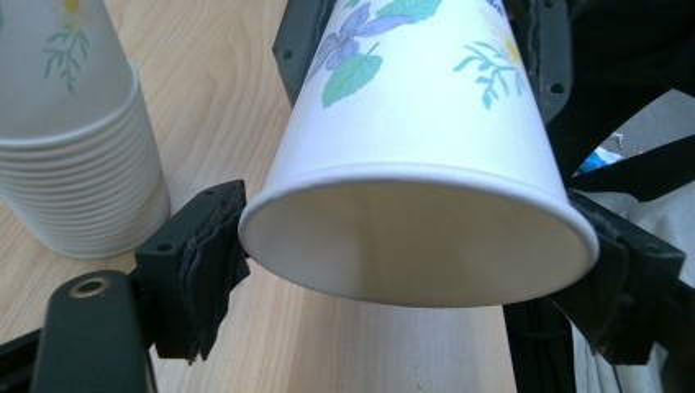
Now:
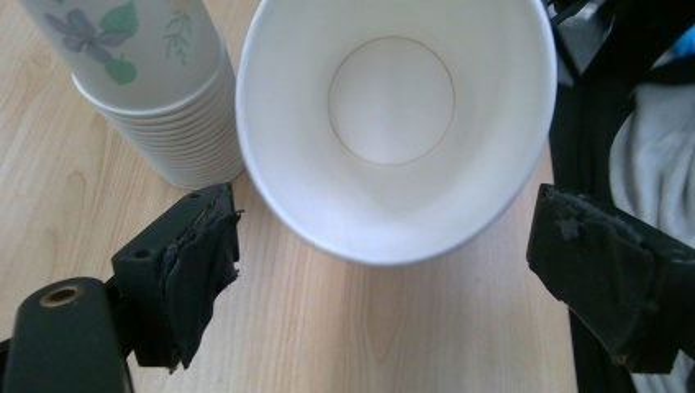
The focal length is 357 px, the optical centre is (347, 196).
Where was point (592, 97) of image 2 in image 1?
hidden
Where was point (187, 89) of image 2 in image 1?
[73, 122]
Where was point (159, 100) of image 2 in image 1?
[29, 129]
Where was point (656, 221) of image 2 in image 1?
hidden
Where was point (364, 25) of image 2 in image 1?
moved
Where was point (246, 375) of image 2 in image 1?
out of view
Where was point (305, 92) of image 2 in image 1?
moved
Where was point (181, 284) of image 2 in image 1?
on the gripper
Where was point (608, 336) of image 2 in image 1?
on the gripper
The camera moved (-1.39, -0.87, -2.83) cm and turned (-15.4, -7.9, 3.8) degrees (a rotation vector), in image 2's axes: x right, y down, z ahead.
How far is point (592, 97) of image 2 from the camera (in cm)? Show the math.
In image 1: hidden, so can't triangulate
Estimated depth ≈ 33.9 cm
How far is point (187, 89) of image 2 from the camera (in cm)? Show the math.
In image 1: (73, 122)
Lens distortion: small
Corrected for the turn = (73, 122) rotated by (15.4, 7.9, -3.8) degrees = (118, 43)
Shift in x = 118 − 187 = -69 px
Pixels from centre = 118 − 347 = -229 px
Depth = (focal length × move right − pixels from centre × move ahead) ÷ shift = (357 × (-1.39) − (-229) × (-2.83)) ÷ (-69) = (-496.23 − 648.07) ÷ (-69) = -1144.3 ÷ (-69) = 16.6 cm
